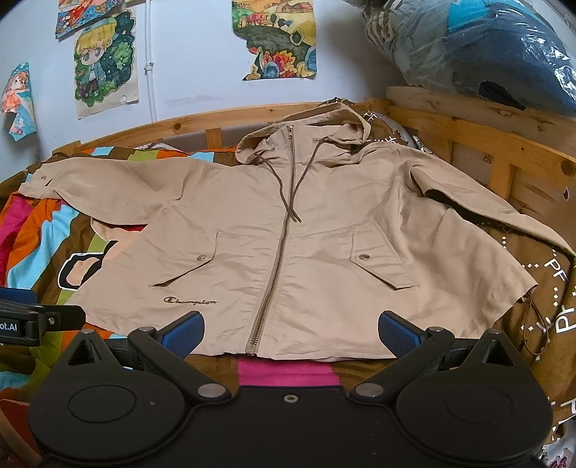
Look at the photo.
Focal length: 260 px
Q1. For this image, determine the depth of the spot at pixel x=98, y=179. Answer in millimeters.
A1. about 506 mm

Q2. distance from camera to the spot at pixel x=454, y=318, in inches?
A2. about 9.3 in

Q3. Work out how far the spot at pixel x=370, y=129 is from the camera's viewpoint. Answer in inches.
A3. about 23.0 in

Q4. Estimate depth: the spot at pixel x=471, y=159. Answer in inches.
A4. about 17.9 in

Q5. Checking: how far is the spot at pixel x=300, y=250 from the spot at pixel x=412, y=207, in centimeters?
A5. about 18.3 cm

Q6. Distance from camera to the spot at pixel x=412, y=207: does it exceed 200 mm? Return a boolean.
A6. true

